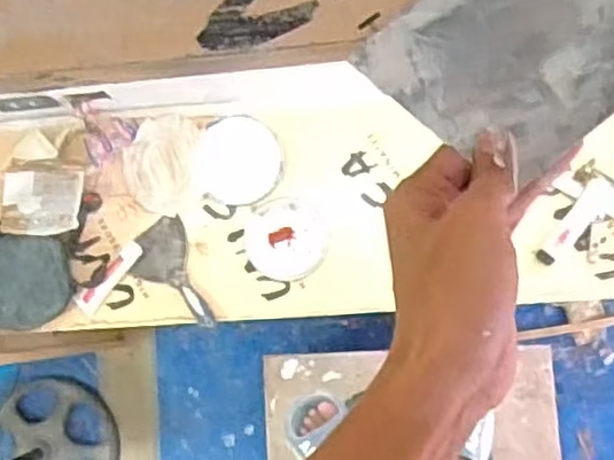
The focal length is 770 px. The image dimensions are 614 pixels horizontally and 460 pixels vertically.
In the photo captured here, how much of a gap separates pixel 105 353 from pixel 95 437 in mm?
267

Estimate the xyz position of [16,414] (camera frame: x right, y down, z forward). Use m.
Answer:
(-0.896, 0.570, 2.322)

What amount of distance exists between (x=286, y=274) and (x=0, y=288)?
548 mm

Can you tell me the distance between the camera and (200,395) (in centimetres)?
232.5

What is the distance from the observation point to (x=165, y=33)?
14.75 inches

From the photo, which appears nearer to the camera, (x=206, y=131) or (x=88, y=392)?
(x=206, y=131)

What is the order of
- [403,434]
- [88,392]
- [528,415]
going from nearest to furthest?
[403,434]
[528,415]
[88,392]

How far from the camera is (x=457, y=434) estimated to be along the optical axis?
1.024 feet

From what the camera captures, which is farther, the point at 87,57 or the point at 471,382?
the point at 87,57

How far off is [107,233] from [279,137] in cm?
38.9

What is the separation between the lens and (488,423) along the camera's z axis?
126.2 centimetres

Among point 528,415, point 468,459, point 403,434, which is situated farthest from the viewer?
point 528,415

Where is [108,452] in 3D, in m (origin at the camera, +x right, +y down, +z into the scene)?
(-0.610, 0.684, 2.326)

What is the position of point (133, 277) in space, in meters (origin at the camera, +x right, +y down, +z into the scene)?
(-0.336, 0.091, 1.472)

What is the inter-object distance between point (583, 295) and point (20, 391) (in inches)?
65.96

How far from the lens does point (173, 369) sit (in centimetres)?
229.4

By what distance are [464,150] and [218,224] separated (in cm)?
114.3

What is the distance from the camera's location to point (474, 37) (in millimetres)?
365

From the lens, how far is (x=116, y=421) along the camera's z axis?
7.646 feet

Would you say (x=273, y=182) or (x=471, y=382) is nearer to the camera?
(x=471, y=382)

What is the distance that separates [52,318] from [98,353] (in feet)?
3.009

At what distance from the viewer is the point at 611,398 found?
221.8 cm

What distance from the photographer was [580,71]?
0.358 metres
